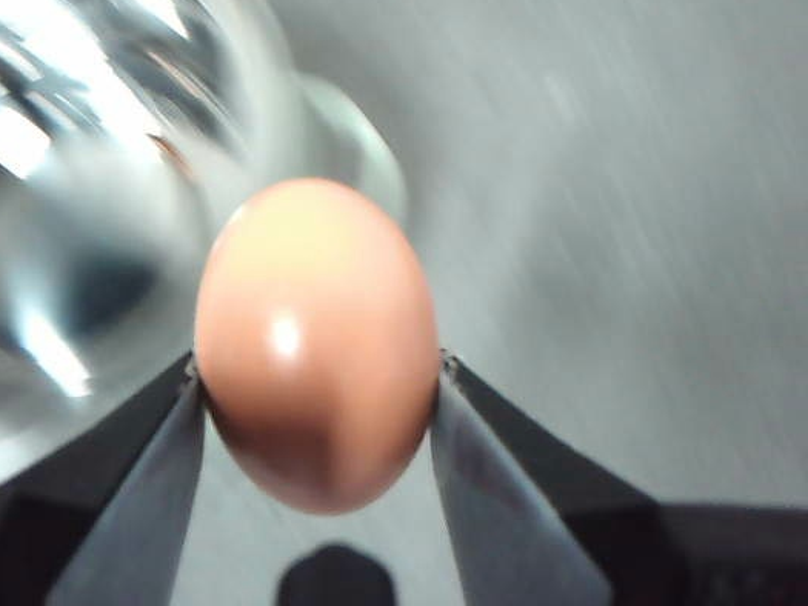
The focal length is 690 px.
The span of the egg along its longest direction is 56 millimeters.
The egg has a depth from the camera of 104 millimeters.
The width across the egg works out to 39 millimeters.
